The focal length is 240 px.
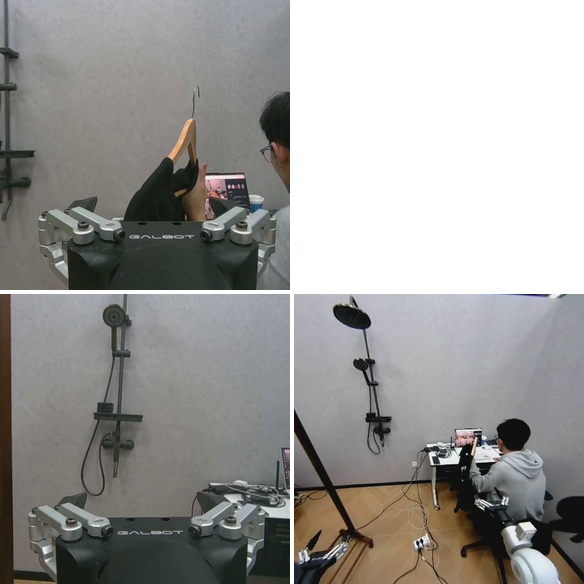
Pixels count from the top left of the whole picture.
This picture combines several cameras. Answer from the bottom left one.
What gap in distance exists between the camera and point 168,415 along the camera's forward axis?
1464mm

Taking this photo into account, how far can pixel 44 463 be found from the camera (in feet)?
4.793

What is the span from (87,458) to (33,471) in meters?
0.355

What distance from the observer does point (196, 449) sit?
1488 millimetres

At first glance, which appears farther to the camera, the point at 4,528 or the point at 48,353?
the point at 48,353

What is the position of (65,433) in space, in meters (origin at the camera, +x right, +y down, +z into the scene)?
(-0.490, -0.031, 1.450)

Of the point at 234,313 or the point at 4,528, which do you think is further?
the point at 234,313

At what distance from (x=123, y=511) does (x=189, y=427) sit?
67.1 cm

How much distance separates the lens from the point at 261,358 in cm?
145.6

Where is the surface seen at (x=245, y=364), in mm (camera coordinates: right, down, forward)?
(596, -443, 1455)

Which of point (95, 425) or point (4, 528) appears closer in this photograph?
point (4, 528)

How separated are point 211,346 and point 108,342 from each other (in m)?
0.612

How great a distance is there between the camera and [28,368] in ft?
4.634

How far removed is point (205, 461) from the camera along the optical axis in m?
1.496

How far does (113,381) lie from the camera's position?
143.5 cm

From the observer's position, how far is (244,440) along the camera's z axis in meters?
1.495

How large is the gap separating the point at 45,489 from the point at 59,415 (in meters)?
0.486
